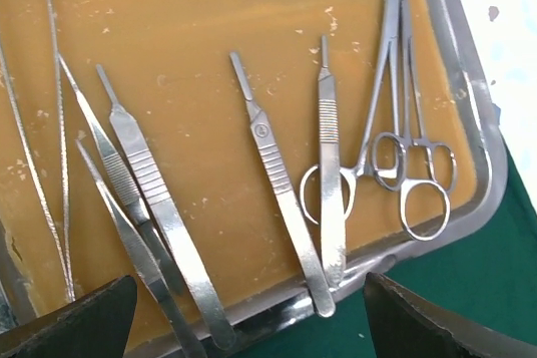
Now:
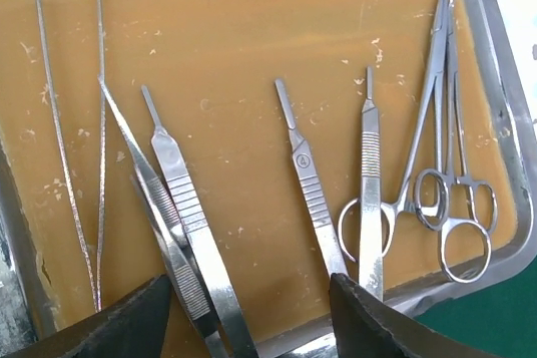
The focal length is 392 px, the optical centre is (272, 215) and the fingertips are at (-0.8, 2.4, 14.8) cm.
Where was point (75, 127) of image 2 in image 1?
[34, 109]
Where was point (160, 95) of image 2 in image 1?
[116, 73]
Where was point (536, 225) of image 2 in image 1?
[494, 181]
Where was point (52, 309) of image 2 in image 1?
[25, 284]
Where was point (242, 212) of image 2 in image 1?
[205, 183]
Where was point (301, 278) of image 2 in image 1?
[266, 243]
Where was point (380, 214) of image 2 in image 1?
[340, 178]
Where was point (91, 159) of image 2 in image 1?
[52, 139]
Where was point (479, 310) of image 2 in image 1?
[442, 266]
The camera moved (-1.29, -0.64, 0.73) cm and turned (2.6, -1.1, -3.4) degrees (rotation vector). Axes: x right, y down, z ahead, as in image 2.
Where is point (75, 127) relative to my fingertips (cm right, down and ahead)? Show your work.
Same point in image 1: (34, 109)
Lens distortion: small, but there's too little parallax to triangulate reliably
Estimated depth ≈ 14.5 cm
Right of the camera = (x - centre x) · depth / focal length = (75 - 272) · 14.5 / 392 = -7.3 cm
Down from the camera = (y - centre y) · depth / focal length = (127 - 215) · 14.5 / 392 = -3.3 cm
From the fingertips = (right, down, depth) - fingertips = (-7.3, -3.3, 14.5) - (-0.8, 2.4, 14.8) = (-6.5, -5.7, -0.3) cm
Between the fingers? no
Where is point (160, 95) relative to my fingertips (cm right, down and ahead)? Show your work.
Same point in image 1: (116, 73)
Lens distortion: small
Corrected for the turn = (116, 73) rotated by (-2.6, 1.1, 3.4) degrees = (135, 85)
Disparity in x = 135 - 160 = -25 px
Pixels from centre = 135 - 272 = -137 px
Depth = (focal length · move right - pixels from centre · move ahead) / disparity = (392 · (-1.29) - (-137) · 0.73) / (-25) = (-505.68 - (-100.01)) / (-25) = -405.67 / (-25) = 16.2 cm
Right of the camera = (x - centre x) · depth / focal length = (160 - 272) · 16.2 / 392 = -4.6 cm
Down from the camera = (y - centre y) · depth / focal length = (95 - 215) · 16.2 / 392 = -5.0 cm
From the fingertips = (right, down, depth) - fingertips = (-4.6, -5.0, 16.2) - (-0.8, 2.4, 14.8) = (-3.8, -7.4, 1.4) cm
Between the fingers? no
